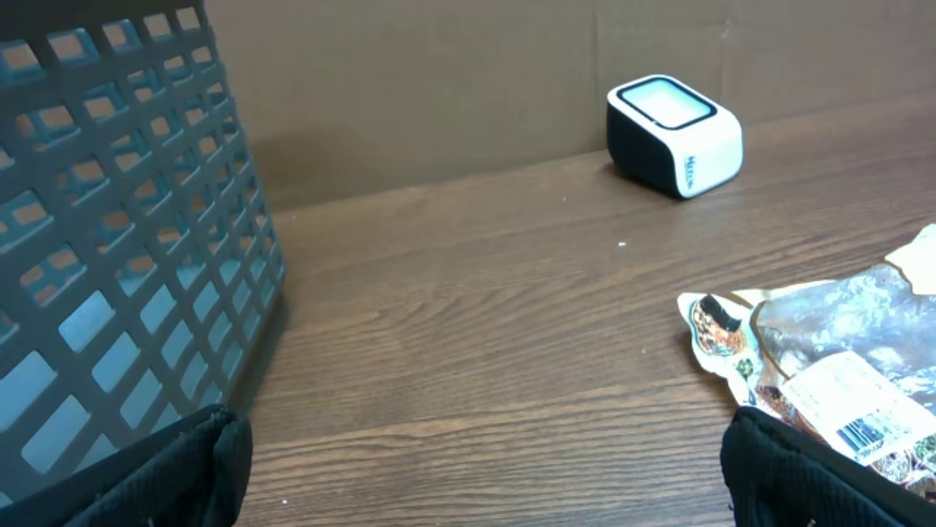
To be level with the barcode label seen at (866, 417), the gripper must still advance 9.3 centimeters.
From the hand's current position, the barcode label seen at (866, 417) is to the right.
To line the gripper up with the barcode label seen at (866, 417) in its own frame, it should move 18.3 centimeters to the right and 8.6 centimeters down.
